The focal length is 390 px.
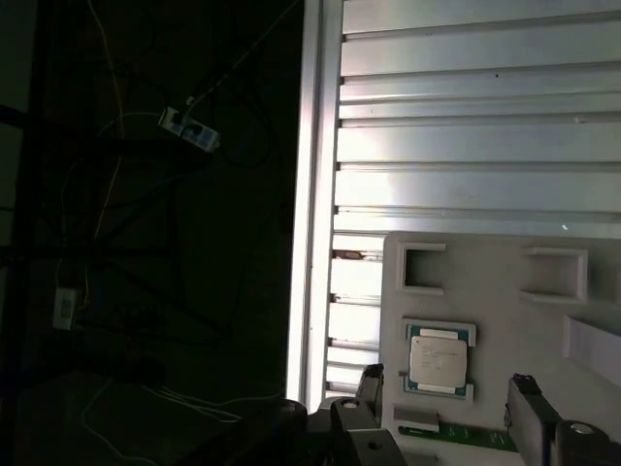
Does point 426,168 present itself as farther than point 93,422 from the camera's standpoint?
No

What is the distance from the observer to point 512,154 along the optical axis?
310mm

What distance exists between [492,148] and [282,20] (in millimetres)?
1094

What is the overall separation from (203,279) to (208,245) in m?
0.110

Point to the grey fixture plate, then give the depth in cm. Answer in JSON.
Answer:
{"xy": [504, 320], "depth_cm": 30.3}

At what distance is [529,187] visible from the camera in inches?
12.06

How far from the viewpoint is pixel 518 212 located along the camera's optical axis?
0.309m

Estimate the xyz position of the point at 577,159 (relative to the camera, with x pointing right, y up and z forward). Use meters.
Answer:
(0.211, 0.063, 0.297)

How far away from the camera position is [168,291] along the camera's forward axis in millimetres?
1266

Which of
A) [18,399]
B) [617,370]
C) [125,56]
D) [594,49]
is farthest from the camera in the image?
[18,399]

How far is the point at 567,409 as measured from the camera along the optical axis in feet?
0.955

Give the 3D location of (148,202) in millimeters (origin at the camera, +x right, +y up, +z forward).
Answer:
(-539, 128, 1295)

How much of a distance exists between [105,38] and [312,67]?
136.0 centimetres

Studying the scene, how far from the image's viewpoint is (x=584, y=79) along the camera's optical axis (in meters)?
0.298

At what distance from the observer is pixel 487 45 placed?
0.316 m

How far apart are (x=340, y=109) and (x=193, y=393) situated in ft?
3.779

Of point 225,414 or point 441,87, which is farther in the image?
point 225,414

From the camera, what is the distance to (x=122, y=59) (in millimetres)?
1331
